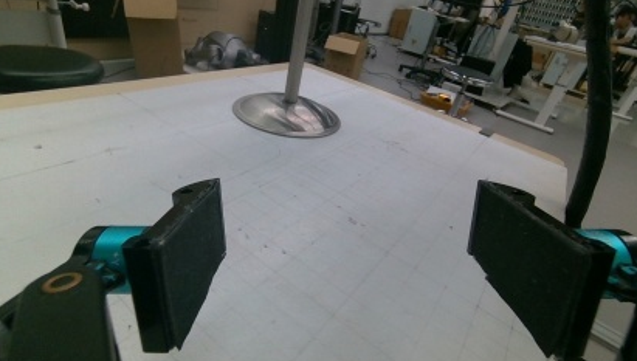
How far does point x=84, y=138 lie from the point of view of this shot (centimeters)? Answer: ~31.7 cm
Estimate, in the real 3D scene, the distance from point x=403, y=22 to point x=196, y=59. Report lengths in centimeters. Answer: ~306.2 cm
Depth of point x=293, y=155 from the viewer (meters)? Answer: ~0.367 m
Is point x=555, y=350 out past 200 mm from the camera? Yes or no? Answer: No
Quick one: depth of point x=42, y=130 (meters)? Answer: ~0.314 m
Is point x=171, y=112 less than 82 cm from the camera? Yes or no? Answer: Yes
